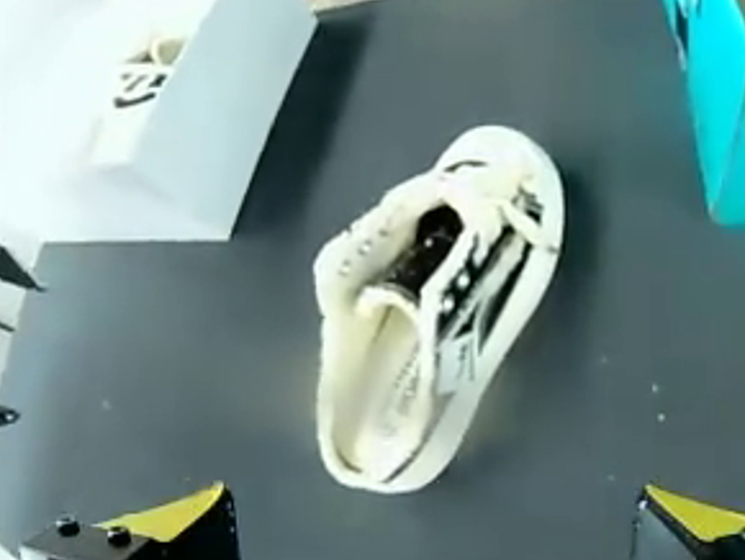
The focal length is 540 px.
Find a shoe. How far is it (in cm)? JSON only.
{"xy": [432, 278], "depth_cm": 27.9}
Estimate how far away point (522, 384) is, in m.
0.348
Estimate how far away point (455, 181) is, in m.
0.325
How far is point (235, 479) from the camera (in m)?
0.385
